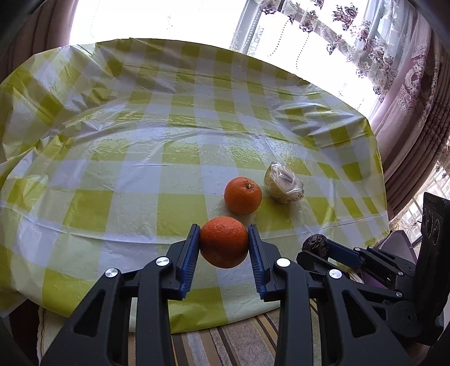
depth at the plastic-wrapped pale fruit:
225 millimetres
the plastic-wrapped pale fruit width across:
60 millimetres
